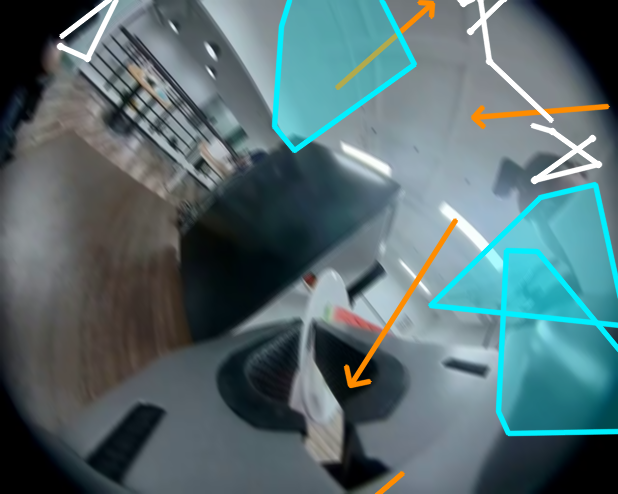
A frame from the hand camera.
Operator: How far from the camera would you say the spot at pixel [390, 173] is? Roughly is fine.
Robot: approx. 207 cm
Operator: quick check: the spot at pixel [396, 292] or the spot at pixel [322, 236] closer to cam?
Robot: the spot at pixel [322, 236]
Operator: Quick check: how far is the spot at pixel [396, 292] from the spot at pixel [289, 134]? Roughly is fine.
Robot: approx. 581 cm
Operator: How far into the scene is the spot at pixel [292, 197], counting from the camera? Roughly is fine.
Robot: approx. 26 cm
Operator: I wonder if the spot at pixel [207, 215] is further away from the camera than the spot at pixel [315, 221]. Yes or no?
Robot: yes
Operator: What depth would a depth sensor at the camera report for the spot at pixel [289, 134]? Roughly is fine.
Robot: approx. 284 cm
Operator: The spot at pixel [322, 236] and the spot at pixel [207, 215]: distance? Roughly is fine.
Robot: approx. 33 cm
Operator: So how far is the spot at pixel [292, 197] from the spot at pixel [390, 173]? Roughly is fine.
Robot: approx. 256 cm
